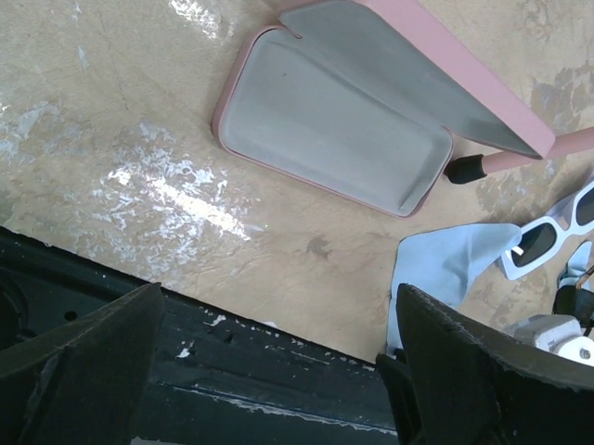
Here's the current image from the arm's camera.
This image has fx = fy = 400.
(1) camera to the surface at (x=338, y=210) distance pls
Roughly is fine. Reply in plain English.
Solution: In camera coordinates, the surface at (x=338, y=210) has a depth of 28 centimeters.
(2) Which of these two is further from the camera: the surface at (x=496, y=91), the surface at (x=451, y=249)? Reply in plain English.
Solution: Of the surface at (x=496, y=91) and the surface at (x=451, y=249), the one sitting further away is the surface at (x=451, y=249).
(3) What depth would a depth sensor at the camera report for the surface at (x=522, y=145)? Roughly is fine. Reply in plain English.
Solution: The picture puts the surface at (x=522, y=145) at a depth of 22 centimeters.
(4) I'm trying to tell which is farther from the camera, the surface at (x=155, y=93) or the surface at (x=315, y=235). Reply in plain English.
Solution: Ranking the surface at (x=155, y=93) and the surface at (x=315, y=235) by depth, the farther comes out as the surface at (x=315, y=235).
